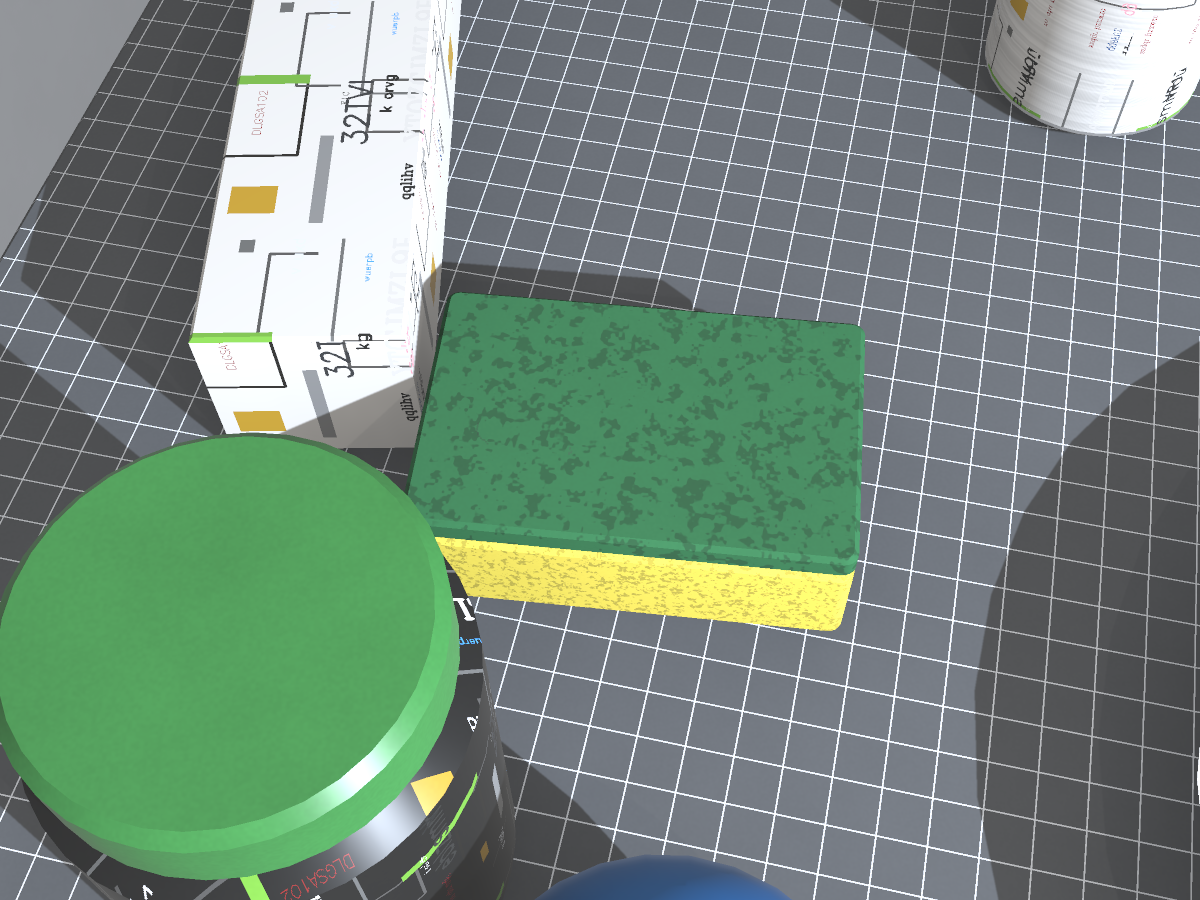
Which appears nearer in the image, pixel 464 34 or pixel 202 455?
pixel 202 455

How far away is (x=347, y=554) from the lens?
20.0cm

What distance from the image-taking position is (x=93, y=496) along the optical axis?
0.205 metres

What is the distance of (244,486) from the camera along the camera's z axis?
20.6cm

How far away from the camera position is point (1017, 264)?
1.145 feet

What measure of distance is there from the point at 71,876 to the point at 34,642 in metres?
0.100

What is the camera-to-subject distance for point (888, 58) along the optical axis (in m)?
0.387

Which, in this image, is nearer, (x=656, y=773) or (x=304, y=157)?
(x=656, y=773)

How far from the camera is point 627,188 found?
0.364m

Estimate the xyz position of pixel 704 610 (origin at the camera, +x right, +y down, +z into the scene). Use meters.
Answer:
(0.021, 0.032, 0.295)

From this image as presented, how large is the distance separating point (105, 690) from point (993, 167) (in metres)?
0.258

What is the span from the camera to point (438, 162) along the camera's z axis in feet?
1.136

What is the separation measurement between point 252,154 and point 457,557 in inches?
3.95

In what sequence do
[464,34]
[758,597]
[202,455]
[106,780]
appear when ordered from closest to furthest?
[106,780] < [202,455] < [758,597] < [464,34]

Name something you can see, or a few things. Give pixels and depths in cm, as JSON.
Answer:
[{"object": "jar", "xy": [254, 685], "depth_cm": 19.0}]

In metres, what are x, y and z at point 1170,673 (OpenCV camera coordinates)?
(0.112, 0.044, 0.292)

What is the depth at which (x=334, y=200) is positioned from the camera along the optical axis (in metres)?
0.310

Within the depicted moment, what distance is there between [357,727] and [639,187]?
20.8cm
